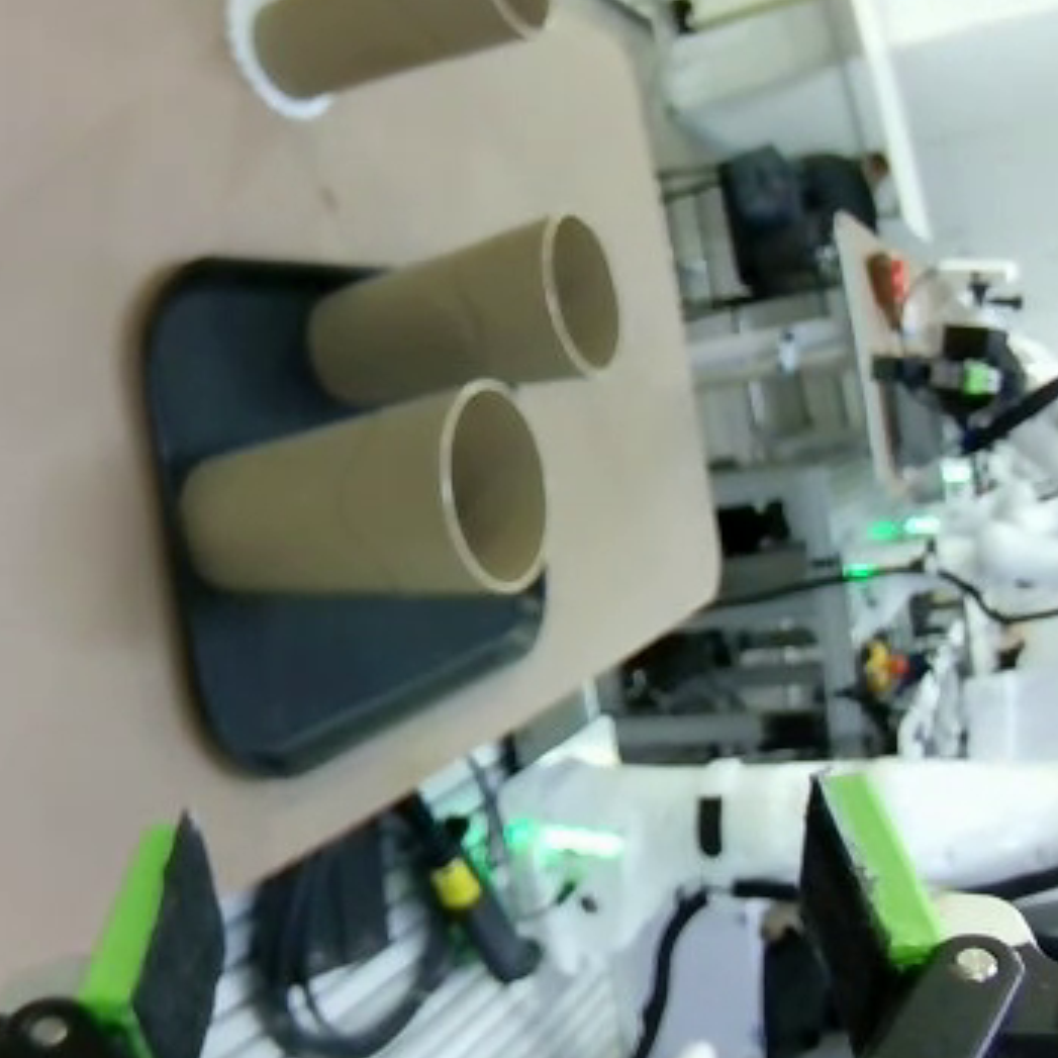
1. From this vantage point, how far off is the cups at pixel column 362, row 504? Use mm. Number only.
436
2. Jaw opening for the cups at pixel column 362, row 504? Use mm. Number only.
73
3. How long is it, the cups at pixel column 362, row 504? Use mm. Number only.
167
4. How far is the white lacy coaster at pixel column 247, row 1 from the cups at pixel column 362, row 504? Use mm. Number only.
339
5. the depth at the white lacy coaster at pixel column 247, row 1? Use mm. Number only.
610
